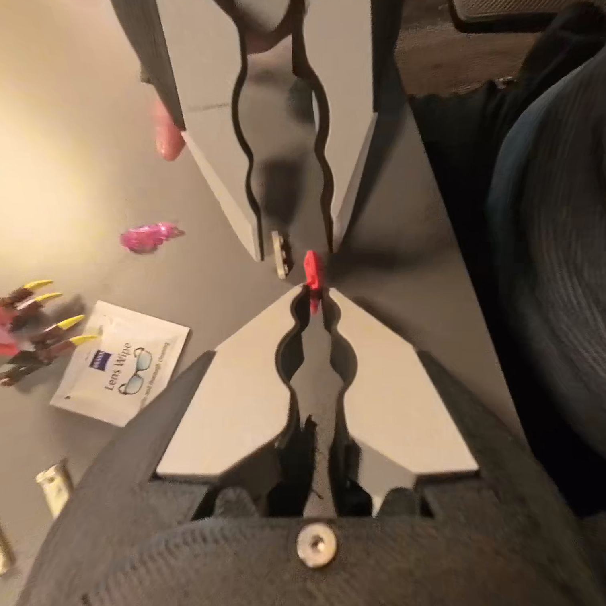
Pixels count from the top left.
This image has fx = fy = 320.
the surface at [137, 462] depth (from camera) - 2.6 inches.
the surface at [349, 280] depth (from camera) - 6.9 inches.
the surface at [249, 366] depth (from camera) - 3.6 inches.
the surface at [590, 415] depth (from camera) - 7.5 inches.
the surface at [57, 74] depth (from camera) - 8.3 inches.
the surface at [521, 416] depth (from camera) - 9.0 inches.
the surface at [379, 147] camera range - 7.7 inches.
the surface at [137, 462] distance from the surface at [349, 280] - 5.2 inches.
